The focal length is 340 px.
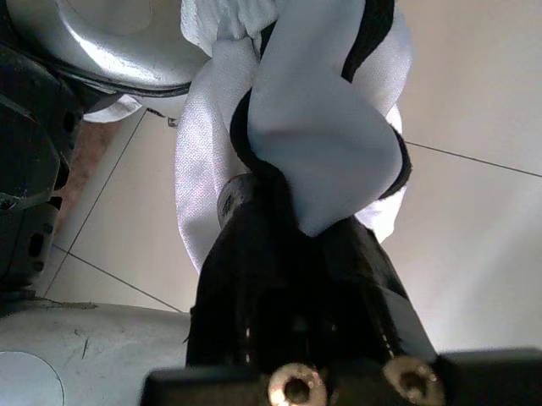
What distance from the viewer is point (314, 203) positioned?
6.1 centimetres

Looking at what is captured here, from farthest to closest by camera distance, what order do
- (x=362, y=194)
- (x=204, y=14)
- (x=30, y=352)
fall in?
(x=30, y=352), (x=204, y=14), (x=362, y=194)

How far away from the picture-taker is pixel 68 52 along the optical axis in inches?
7.85

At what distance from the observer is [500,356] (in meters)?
0.046

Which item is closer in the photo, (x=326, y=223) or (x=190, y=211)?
(x=326, y=223)

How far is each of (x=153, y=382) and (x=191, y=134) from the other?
80mm

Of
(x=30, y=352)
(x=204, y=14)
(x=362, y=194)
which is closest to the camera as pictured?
(x=362, y=194)

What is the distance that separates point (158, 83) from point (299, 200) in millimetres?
189

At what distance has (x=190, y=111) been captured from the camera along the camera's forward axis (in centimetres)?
11.1

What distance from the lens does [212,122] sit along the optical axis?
0.103 meters

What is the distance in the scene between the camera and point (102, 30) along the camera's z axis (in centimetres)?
19.5

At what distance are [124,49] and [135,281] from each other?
2.546 ft

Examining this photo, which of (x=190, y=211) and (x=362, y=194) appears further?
(x=190, y=211)

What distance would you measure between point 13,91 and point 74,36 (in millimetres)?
48

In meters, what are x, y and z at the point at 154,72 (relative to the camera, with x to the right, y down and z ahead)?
(-0.072, -0.080, 0.214)

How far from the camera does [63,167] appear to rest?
0.212m

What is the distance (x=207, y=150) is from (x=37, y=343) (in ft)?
0.437

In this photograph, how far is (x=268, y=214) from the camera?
0.203 ft

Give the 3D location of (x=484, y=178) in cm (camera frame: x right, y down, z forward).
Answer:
(45.5, -4.3, 70.6)

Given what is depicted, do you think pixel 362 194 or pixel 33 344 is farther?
pixel 33 344

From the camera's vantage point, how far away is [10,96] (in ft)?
0.565

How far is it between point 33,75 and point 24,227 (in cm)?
8.2

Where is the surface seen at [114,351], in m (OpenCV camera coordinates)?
(-0.079, 0.078, 0.173)
